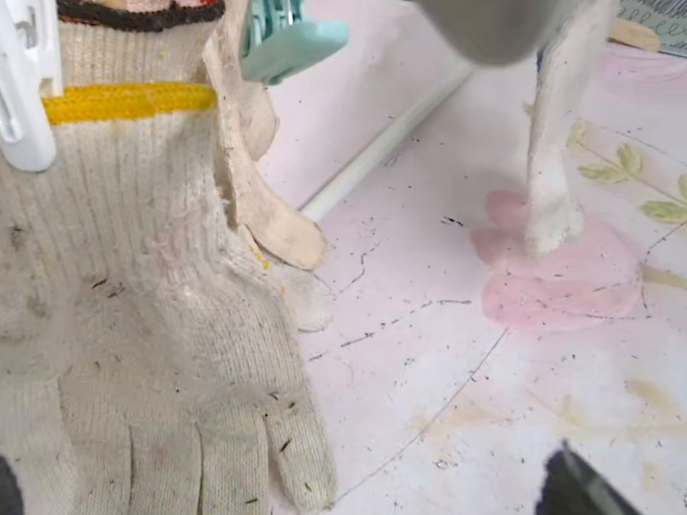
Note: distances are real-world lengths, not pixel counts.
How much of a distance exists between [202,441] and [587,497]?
21.8 centimetres

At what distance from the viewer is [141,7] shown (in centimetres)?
19.2

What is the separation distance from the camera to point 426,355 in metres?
0.349

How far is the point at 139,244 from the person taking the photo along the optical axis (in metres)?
0.178

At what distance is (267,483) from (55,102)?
0.659 feet

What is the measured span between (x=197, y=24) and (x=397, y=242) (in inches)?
8.43

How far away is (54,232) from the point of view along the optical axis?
0.167m

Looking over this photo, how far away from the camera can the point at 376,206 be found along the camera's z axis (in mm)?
412

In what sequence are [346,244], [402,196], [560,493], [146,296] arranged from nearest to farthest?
[560,493] → [146,296] → [346,244] → [402,196]

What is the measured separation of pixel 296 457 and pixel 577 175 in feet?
0.890

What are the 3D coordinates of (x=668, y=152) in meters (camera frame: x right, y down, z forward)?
(0.229, -0.074, 0.452)

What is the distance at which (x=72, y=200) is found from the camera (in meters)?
0.161

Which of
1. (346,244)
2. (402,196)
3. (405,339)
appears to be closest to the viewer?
(405,339)

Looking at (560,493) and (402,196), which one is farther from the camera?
(402,196)

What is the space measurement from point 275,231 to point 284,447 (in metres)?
0.110

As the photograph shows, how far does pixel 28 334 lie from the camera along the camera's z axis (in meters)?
0.193

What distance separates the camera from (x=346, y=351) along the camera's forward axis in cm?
34.8

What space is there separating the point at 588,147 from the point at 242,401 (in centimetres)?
31.9

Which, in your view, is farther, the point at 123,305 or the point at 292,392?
the point at 292,392

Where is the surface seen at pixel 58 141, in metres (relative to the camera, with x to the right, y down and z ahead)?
(-0.074, -0.028, 0.147)

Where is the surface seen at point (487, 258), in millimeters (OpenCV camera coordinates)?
(86, -2, 389)

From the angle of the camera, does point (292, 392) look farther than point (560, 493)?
Yes

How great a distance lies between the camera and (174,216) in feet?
0.571
